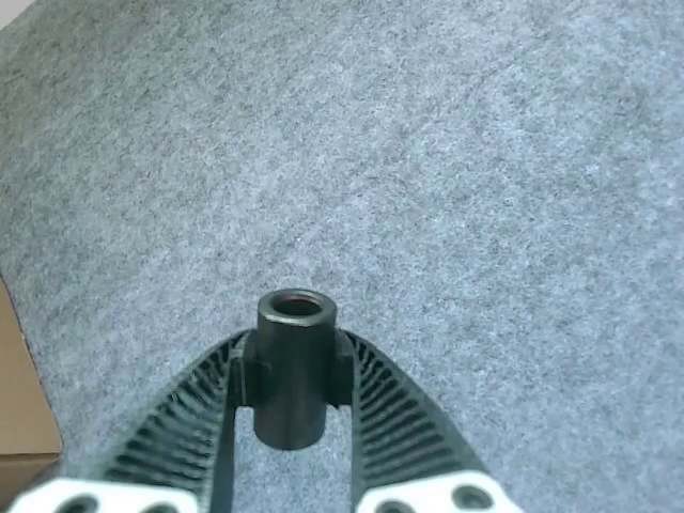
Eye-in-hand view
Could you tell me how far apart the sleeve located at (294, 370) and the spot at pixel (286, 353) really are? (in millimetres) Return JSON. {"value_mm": 5}
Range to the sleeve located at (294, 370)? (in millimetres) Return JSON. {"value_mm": 110}
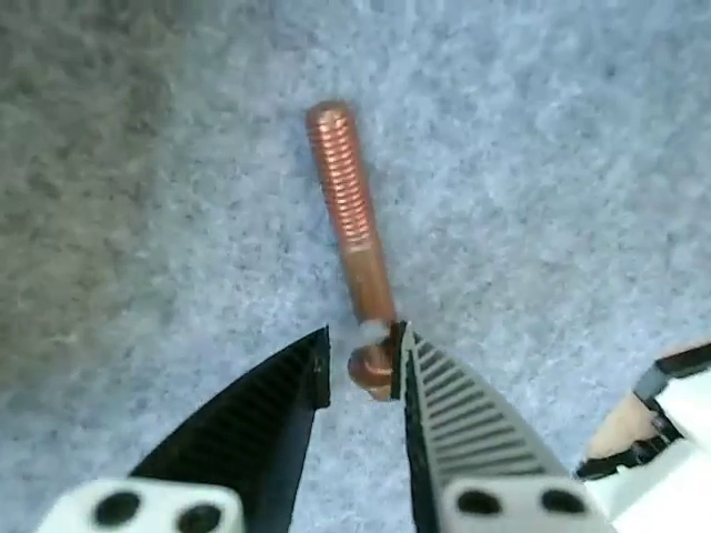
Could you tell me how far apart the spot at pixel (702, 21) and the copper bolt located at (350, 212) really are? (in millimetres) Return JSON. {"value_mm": 85}
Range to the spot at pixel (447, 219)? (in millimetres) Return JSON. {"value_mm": 120}
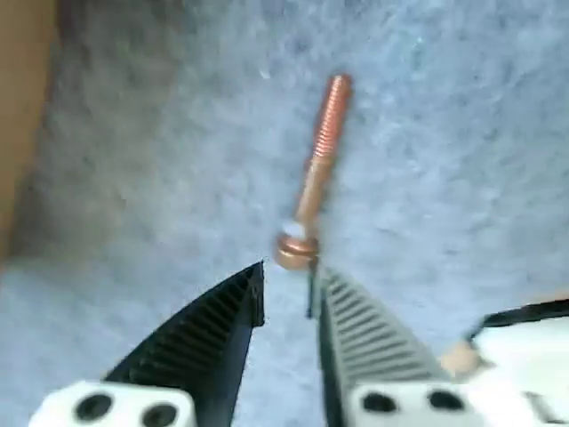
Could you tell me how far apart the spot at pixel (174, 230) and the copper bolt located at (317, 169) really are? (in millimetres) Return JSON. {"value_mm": 61}
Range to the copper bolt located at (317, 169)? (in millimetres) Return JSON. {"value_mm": 148}
